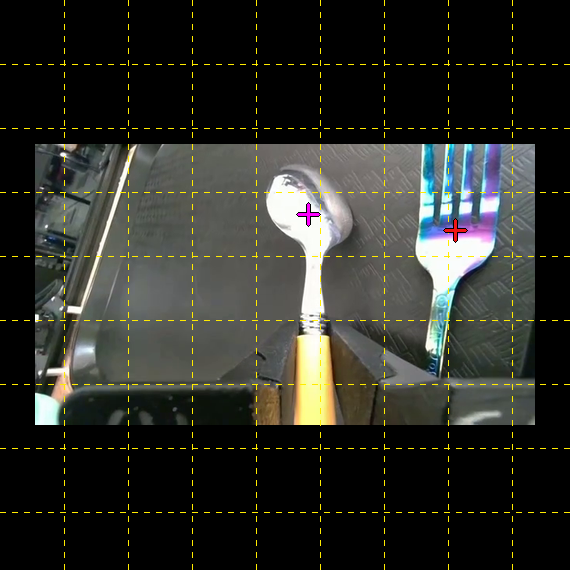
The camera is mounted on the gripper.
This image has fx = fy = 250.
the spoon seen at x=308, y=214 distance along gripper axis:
0.017 meters
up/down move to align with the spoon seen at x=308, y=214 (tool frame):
0.045 meters up
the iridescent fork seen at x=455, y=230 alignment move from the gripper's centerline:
0.053 meters to the right / 0.041 meters up
